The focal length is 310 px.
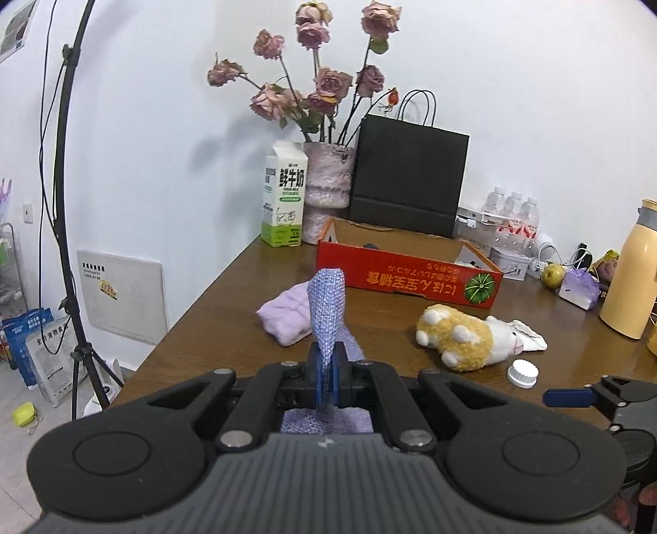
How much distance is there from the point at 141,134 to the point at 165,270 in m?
0.440

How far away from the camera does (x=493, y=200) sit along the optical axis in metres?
0.756

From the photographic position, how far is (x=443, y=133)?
618 millimetres

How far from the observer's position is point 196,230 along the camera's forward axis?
33.02 inches

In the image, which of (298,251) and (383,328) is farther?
(298,251)

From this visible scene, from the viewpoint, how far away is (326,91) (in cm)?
51.8

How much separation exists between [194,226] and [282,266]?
429mm

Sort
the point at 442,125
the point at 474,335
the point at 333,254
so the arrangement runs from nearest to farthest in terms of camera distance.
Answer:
the point at 474,335, the point at 333,254, the point at 442,125

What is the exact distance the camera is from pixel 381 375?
0.315 feet

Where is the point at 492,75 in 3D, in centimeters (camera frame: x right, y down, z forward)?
(47.0, -56.2, 64.0)

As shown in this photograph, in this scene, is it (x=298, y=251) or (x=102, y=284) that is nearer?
(x=298, y=251)

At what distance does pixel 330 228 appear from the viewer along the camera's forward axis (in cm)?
62.9

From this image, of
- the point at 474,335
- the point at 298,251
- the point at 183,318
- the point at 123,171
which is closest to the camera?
the point at 474,335

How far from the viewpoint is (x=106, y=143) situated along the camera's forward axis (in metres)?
0.742

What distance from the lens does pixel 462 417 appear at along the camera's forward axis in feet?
0.209

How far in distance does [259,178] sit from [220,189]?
117mm

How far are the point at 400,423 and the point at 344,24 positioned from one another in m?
0.899

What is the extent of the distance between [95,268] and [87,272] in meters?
0.053

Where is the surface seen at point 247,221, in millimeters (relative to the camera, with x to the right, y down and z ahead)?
(-220, -144, 825)

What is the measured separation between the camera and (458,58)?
2.080ft

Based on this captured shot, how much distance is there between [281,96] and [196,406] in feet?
1.961

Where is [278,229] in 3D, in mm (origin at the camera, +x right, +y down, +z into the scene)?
(-106, -96, 658)

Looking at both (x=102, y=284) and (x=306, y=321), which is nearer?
(x=306, y=321)
